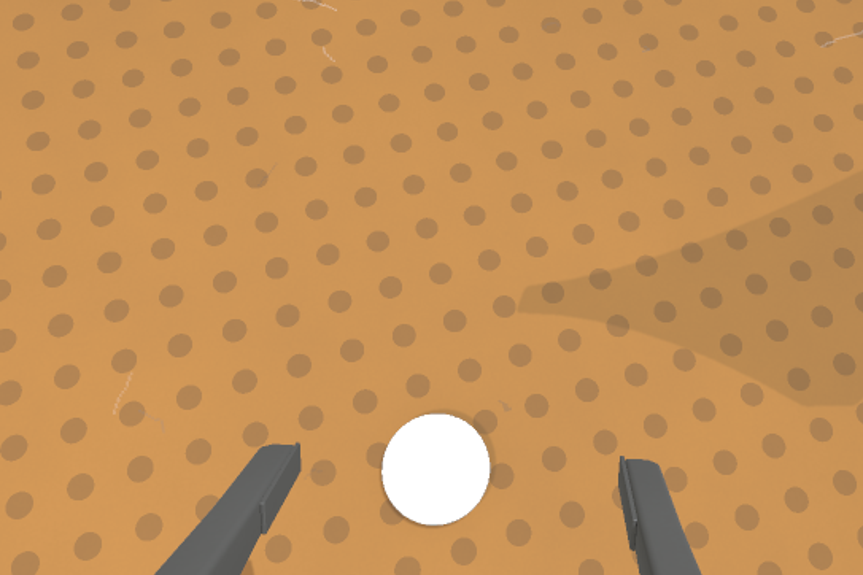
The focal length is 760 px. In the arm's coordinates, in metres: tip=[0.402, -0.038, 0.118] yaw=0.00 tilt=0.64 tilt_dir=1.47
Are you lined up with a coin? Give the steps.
Coin: at (436, 469)
Going straight down, the gripper lands at: (458, 484)
Gap right in the image ≈ -0.005 m
Gap up in the image ≈ 0.003 m
Image right, in the arm's axes = (cos(yaw), sin(yaw)) = (cos(0.00), sin(0.00)) = (1.000, 0.000)
Image up, in the arm's axes = (-sin(yaw), cos(yaw)) = (0.000, 1.000)
Move = gap right × image right + gap up × image up = -0.005 × (1.000, 0.000) + 0.003 × (0.000, 1.000) = (-0.005, 0.003) m
Target = tip + move = (0.402, -0.038) + (-0.005, 0.003) = (0.397, -0.035) m
Distance to move = √((-0.005)² + 0.003²) = 0.006 m
Lined up (within 0.02 m)? 0.006 < 0.02, so yes
